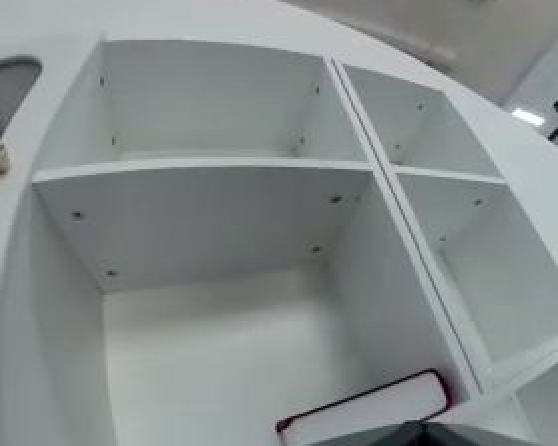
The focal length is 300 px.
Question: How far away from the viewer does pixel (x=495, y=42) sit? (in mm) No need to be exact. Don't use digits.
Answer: two thousand eight hundred seventy-seven millimetres

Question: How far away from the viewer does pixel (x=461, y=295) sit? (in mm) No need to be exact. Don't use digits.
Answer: five hundred forty-five millimetres

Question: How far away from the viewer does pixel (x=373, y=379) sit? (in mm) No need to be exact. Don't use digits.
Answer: four hundred four millimetres

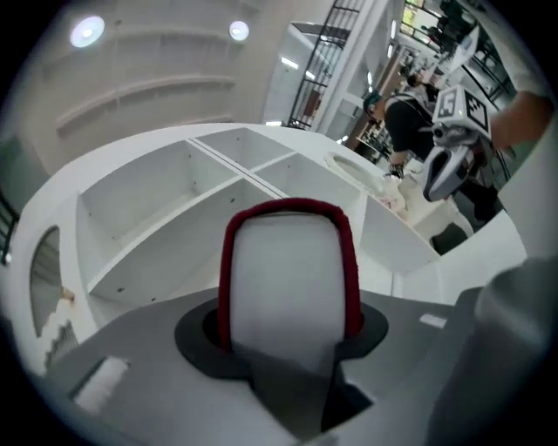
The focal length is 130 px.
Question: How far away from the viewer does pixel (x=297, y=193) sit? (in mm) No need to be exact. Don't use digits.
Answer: five hundred eighty-eight millimetres

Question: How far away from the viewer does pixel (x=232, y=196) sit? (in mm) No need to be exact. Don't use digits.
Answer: three hundred nine millimetres

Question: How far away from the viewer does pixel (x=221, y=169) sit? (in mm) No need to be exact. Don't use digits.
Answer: three hundred thirty millimetres

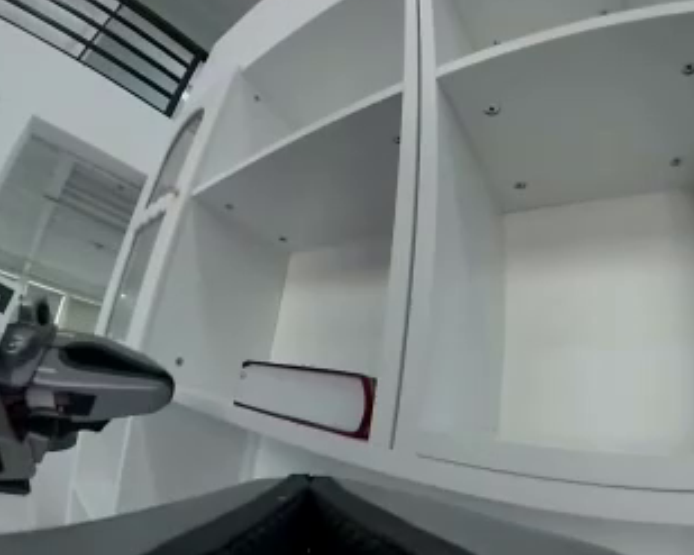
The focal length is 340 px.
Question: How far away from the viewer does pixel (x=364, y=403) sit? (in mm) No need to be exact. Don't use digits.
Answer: two hundred twenty-nine millimetres

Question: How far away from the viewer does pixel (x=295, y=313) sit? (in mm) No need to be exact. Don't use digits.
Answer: six hundred twenty-two millimetres

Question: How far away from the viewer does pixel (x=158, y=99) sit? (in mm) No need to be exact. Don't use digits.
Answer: two thousand fifty-six millimetres

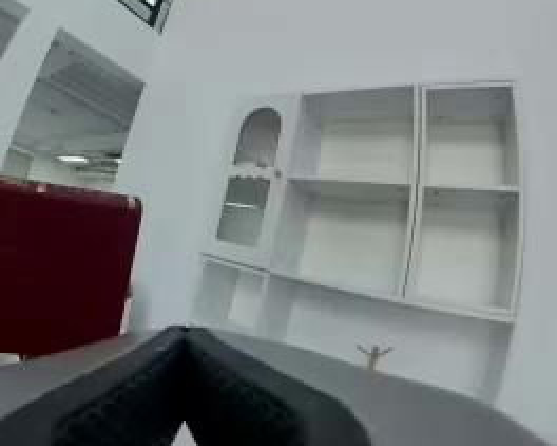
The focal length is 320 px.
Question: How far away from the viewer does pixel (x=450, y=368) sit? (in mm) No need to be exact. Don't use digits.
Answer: nine hundred seventy-three millimetres

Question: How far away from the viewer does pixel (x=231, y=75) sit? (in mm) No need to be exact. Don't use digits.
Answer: one thousand five hundred sixty-two millimetres

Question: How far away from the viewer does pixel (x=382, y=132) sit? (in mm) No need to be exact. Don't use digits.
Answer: one thousand one hundred eighty-six millimetres

